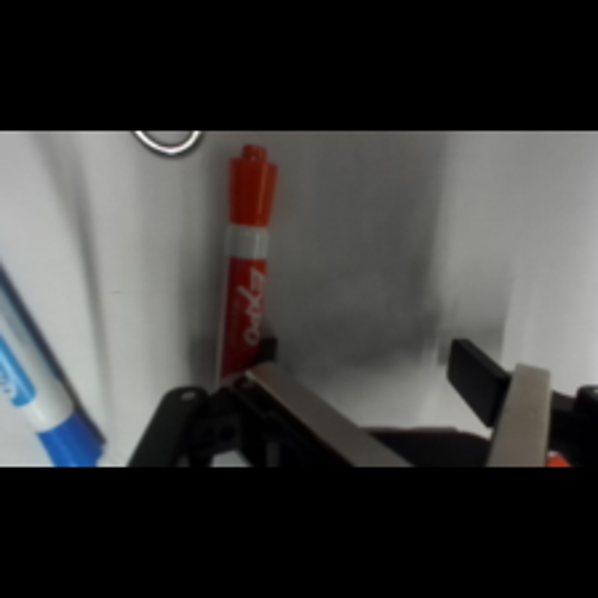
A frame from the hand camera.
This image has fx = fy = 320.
Report the depth value at pixel (527, 292).
0.159 m
What's the distance from my viewpoint to pixel (511, 396)?
0.096 m
Please compare pixel (561, 375) and pixel (57, 156) and say which is nearer to the camera.
Pixel (57, 156)
